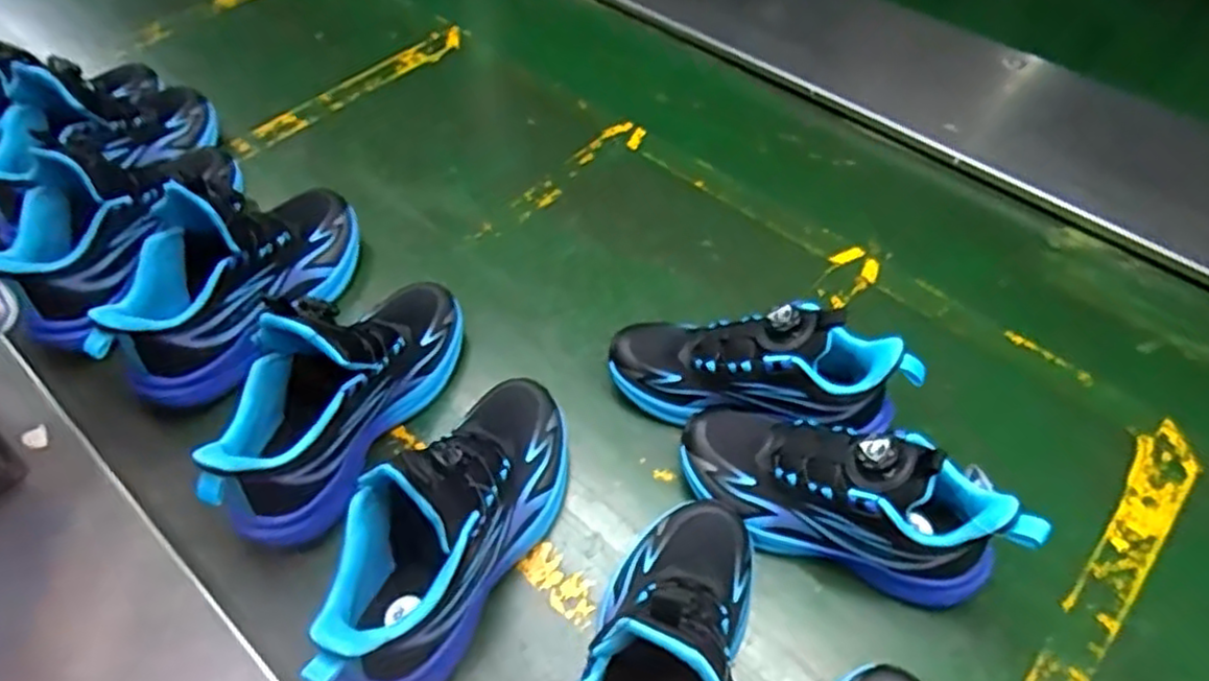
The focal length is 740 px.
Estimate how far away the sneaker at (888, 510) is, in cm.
53.1
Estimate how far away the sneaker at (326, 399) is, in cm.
57.6
